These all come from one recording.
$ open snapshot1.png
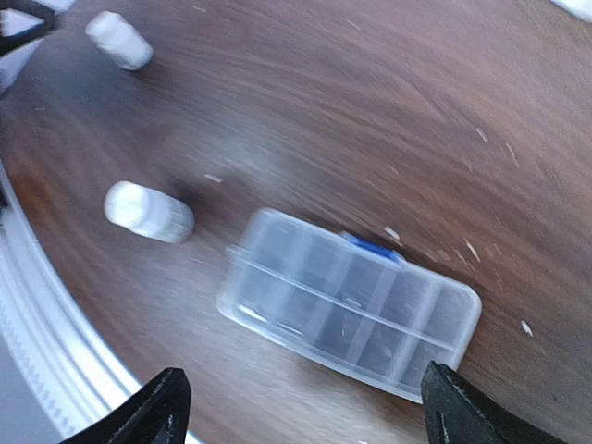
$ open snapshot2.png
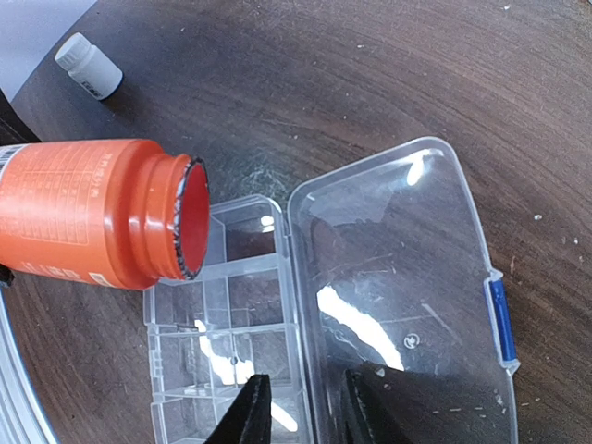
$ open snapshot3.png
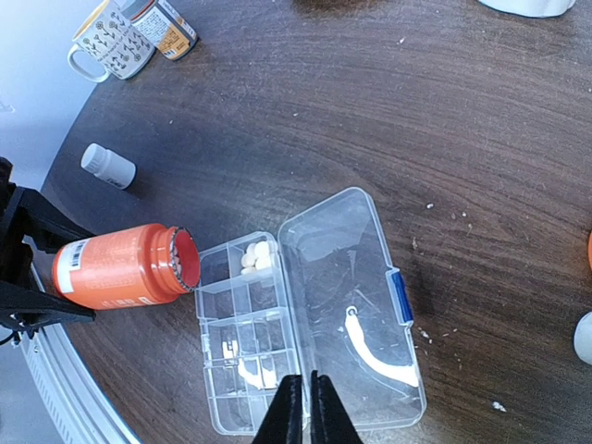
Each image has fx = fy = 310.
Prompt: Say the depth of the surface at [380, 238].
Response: ~18.1 centimetres.

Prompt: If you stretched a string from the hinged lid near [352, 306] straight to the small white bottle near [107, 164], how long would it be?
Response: ~27.8 centimetres.

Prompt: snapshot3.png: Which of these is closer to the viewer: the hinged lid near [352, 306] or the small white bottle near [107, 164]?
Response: The hinged lid.

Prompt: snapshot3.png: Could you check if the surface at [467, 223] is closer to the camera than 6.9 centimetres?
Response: No.

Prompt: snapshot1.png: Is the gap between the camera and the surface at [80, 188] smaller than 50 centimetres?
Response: Yes.

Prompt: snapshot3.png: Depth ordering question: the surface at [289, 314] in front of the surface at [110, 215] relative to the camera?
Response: Yes.

